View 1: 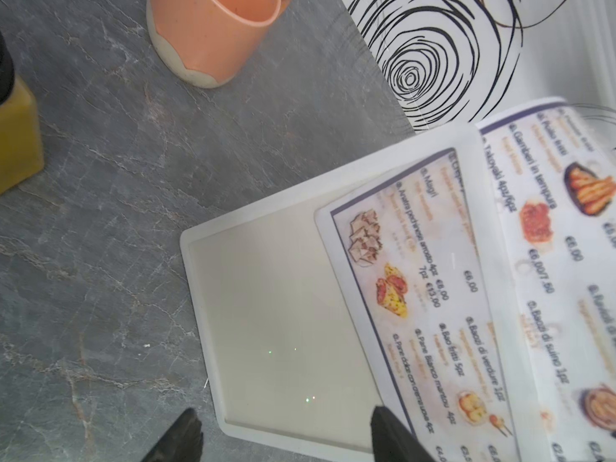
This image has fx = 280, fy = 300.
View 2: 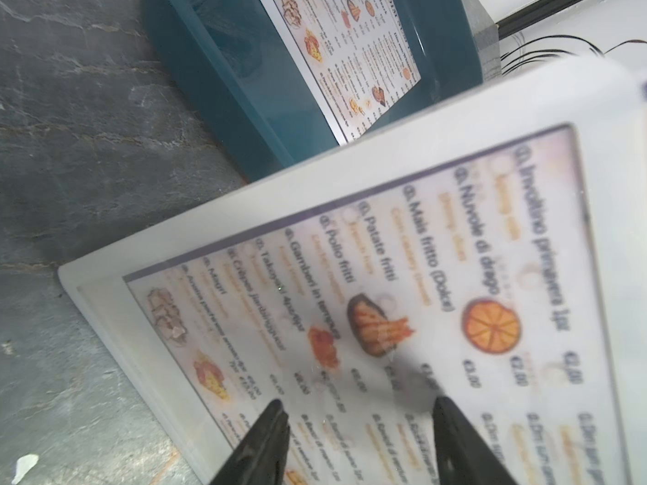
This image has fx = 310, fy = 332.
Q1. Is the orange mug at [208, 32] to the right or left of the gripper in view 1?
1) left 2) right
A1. 1

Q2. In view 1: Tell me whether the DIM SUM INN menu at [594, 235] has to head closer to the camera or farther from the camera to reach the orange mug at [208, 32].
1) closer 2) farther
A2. 2

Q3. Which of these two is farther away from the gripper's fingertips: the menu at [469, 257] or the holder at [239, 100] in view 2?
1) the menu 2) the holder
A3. 2

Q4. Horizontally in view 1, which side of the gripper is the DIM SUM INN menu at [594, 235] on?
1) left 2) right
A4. 2

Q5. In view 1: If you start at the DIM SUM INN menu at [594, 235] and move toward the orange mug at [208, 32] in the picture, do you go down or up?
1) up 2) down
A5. 1

